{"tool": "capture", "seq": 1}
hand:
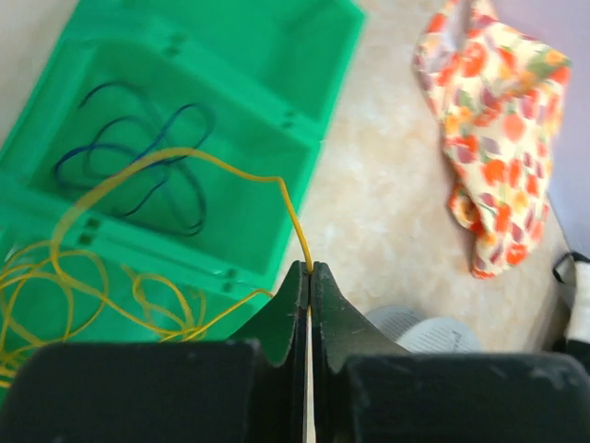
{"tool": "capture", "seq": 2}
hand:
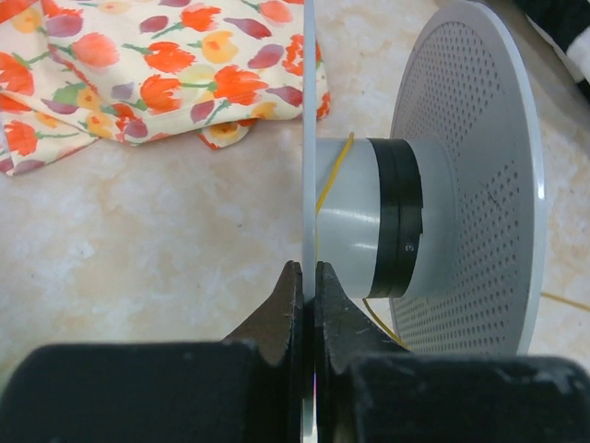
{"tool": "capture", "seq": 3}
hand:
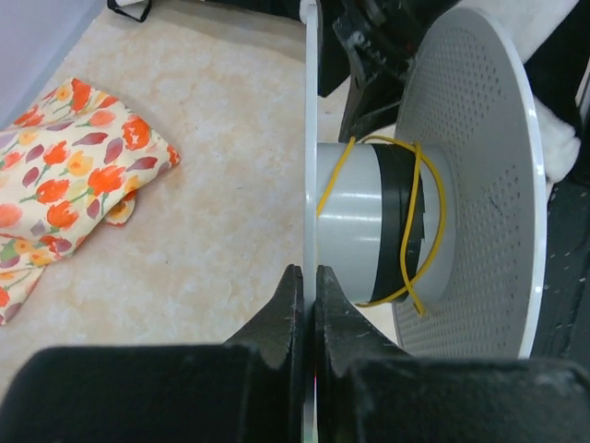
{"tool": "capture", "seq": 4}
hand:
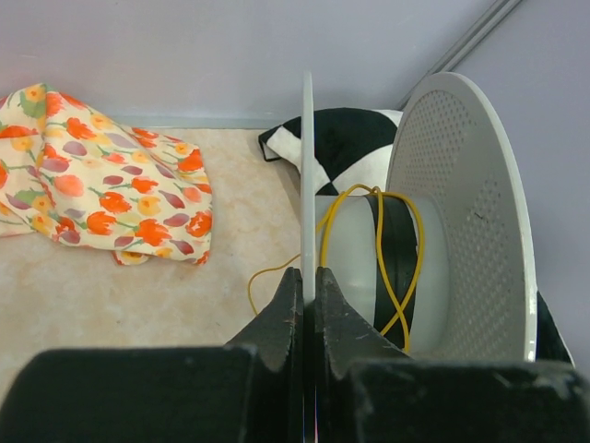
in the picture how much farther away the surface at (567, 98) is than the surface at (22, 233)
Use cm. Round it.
18
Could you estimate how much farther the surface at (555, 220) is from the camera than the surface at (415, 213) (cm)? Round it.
56
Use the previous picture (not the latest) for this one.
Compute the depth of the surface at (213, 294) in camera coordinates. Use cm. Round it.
48
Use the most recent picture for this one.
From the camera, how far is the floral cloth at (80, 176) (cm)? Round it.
49
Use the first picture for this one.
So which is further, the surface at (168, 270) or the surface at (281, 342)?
surface at (168, 270)
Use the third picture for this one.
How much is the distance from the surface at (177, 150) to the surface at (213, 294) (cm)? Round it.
20
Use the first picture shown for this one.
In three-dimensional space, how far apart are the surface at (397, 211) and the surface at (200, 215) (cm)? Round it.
24
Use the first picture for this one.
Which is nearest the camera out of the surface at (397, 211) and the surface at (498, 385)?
surface at (498, 385)
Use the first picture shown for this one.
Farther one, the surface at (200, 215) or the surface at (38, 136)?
surface at (200, 215)
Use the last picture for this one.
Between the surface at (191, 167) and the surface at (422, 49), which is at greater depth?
surface at (422, 49)
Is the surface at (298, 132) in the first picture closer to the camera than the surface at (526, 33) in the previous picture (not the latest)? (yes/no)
Yes
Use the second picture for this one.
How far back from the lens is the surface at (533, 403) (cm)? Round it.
3
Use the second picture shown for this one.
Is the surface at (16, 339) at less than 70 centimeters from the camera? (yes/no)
Yes
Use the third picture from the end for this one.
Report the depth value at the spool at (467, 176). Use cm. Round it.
15
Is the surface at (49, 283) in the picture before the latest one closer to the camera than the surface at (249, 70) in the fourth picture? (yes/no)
Yes
